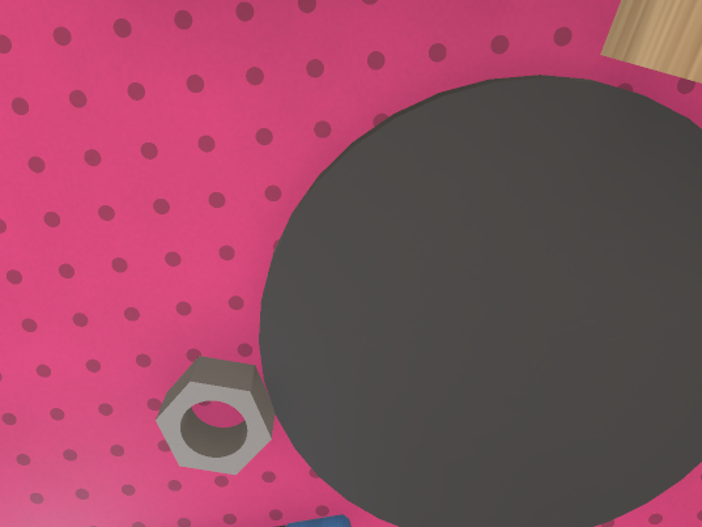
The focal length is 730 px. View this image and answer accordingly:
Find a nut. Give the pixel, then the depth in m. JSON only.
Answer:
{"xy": [211, 440], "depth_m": 0.142}

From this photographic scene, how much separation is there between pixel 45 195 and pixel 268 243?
0.041 meters

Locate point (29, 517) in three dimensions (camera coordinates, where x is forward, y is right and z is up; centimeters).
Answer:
(15.4, -7.1, -5.6)

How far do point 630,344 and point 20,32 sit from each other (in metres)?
0.121

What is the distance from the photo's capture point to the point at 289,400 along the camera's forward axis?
0.461 feet

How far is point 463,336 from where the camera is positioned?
0.447ft

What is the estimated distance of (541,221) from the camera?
0.421ft

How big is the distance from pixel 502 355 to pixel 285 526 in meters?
0.061

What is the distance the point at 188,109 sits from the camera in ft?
0.406

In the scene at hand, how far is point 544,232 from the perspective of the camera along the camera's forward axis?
0.424 ft

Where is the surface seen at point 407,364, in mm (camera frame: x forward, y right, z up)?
(138, 11, -19)

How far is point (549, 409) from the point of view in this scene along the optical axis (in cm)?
14.2

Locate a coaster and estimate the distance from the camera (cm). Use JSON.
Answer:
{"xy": [519, 309], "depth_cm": 13.4}

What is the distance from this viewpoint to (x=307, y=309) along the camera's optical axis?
133 mm

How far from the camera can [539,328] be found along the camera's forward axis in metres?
0.136
